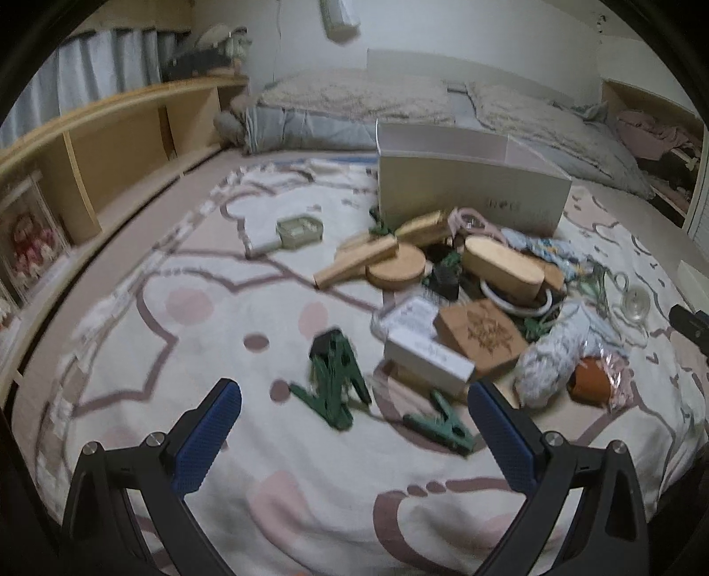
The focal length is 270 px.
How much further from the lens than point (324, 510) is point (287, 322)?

12.2 centimetres

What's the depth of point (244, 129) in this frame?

75.2 centimetres

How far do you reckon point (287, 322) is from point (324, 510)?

16.3 centimetres

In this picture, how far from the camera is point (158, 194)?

54.7 centimetres

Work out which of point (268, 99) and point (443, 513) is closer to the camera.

point (443, 513)

